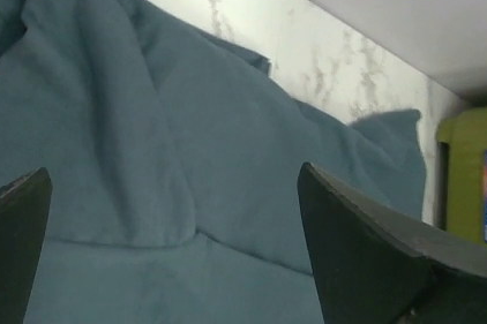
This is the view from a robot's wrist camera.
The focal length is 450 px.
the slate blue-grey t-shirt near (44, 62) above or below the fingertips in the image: Above.
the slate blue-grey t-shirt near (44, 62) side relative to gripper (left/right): Left.
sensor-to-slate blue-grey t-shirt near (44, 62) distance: 0.313m.
